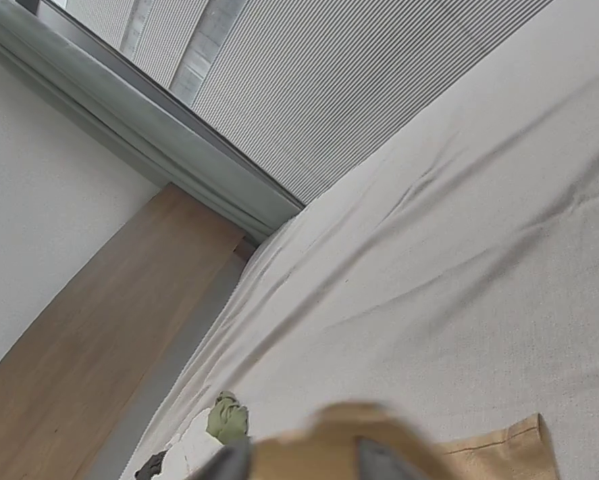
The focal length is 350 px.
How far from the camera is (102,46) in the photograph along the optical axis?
1.230 m

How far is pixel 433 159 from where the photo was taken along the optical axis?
1.825 feet

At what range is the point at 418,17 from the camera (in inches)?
32.83

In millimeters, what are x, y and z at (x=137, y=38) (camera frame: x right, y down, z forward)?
(-623, -780, 1182)

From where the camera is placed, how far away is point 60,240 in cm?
109.1

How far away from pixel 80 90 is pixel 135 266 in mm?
738

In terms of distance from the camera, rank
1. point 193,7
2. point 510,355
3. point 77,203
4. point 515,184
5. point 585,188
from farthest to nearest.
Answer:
point 77,203
point 193,7
point 515,184
point 585,188
point 510,355

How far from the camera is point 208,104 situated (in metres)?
1.254

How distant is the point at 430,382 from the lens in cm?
25.4

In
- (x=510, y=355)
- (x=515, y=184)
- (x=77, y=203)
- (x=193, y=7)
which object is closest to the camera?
(x=510, y=355)

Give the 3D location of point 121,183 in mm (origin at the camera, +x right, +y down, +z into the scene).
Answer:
(-728, -235, 1338)

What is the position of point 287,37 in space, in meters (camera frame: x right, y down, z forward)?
(-0.038, -0.624, 1.002)

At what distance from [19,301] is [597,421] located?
1.312 meters

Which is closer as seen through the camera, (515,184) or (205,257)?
(515,184)

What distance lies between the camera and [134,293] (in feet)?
3.642

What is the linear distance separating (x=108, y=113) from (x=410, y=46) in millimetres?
1096

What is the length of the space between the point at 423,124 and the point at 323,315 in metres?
0.506

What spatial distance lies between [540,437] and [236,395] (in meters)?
0.512

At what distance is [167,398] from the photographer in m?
0.895

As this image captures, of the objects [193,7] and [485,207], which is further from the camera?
[193,7]

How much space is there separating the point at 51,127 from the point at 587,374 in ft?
5.636

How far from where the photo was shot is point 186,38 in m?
1.120

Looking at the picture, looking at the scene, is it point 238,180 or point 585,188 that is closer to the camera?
point 585,188
